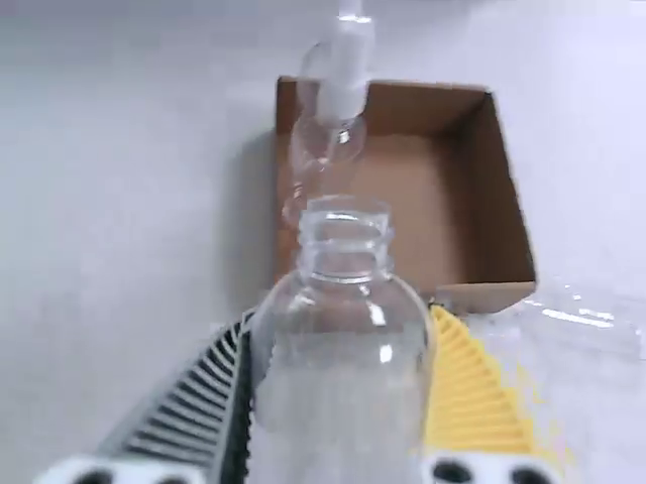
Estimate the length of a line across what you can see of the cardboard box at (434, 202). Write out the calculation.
Actual size ≈ 16.2 cm
Endpoints: (405, 83), (461, 310)
Size in the image = √((461 - 405)² + (310 - 83)²) = 234 px
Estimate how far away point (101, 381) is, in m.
0.262
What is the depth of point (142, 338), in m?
0.274
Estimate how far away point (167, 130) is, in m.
0.340
